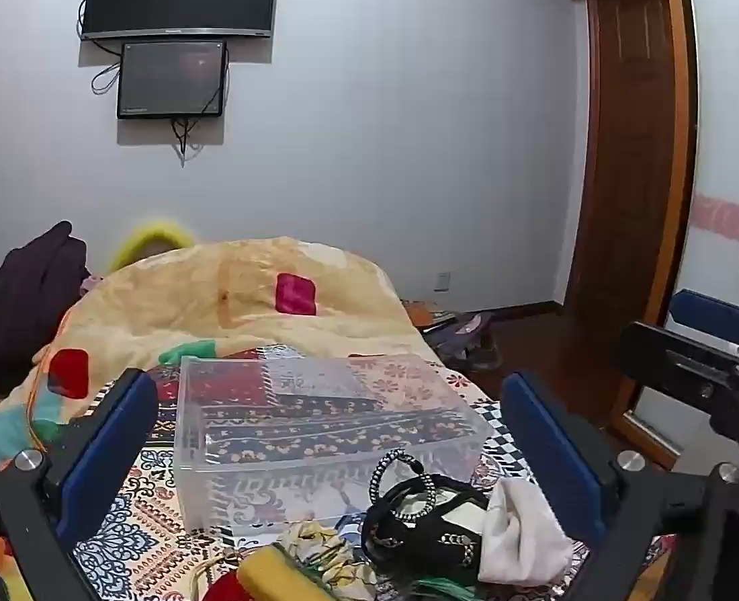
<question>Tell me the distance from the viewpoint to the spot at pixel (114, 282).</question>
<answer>0.7 m</answer>
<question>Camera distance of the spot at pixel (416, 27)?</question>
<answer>1.5 m</answer>
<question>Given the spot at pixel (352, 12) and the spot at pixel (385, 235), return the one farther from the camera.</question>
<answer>the spot at pixel (385, 235)</answer>
